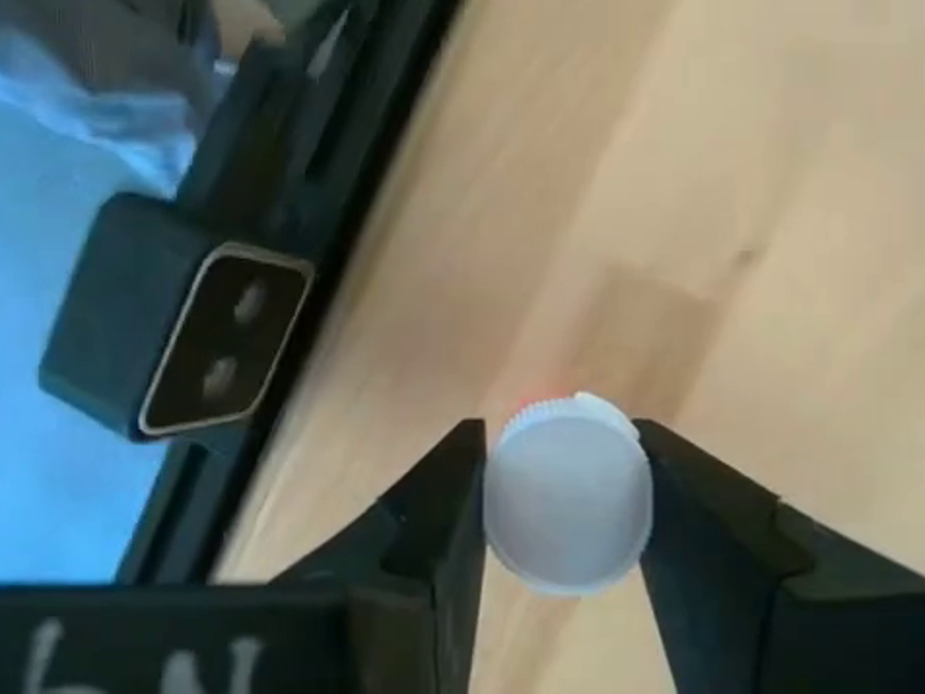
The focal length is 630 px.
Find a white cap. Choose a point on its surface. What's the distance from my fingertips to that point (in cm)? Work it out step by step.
Where the fingertips would meet: at (560, 445), depth ≈ 10.9 cm
White cap: at (570, 486), depth ≈ 8.5 cm
Forward = object depth - fingertip depth = 8.5 - 10.9 = -2.4 cm
Right of the fingertips ≈ -0.1 cm
Down from the fingertips ≈ 0.2 cm
Distance = √(forward² + right² + down²) = √((-2.4)² + (-0.1)² + 0.2²) = 2.4 cm
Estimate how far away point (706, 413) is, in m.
0.162
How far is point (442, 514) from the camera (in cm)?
7.1
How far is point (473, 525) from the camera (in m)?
0.081
